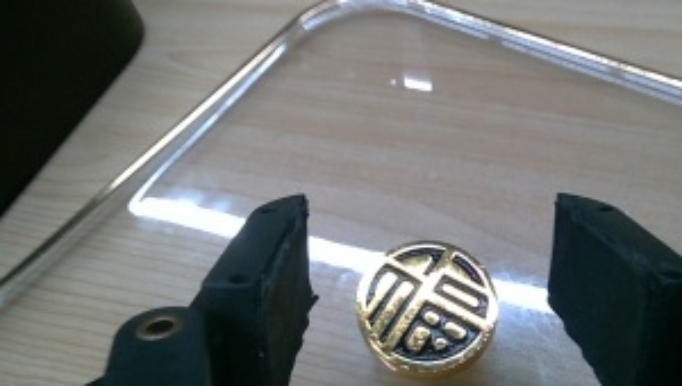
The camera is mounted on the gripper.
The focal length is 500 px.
How far from the camera would you say pixel [610, 164] is? [m] Just the number.
Answer: 0.160
how far is pixel [53, 271] from pixel [630, 203] in real life
[m] Just the number.
Answer: 0.195
Is pixel [630, 203] nearer to the point the photo was taken from than pixel [589, 64]? True or false?
Answer: True
If I drew a straight line from pixel [610, 164] to pixel [464, 362], how long would it be? [m] Just the number.
Answer: 0.095
What depth does the camera see pixel [53, 271] at? [m] Just the number.
Answer: 0.179
Under 0.3 meters from the camera, pixel [401, 69]? True or false?
Answer: True
How far from the camera would you say pixel [498, 239] is? [m] Just the number.
Answer: 0.152
What's the depth of pixel [464, 362] in this frame? [m] Just the number.
Answer: 0.109
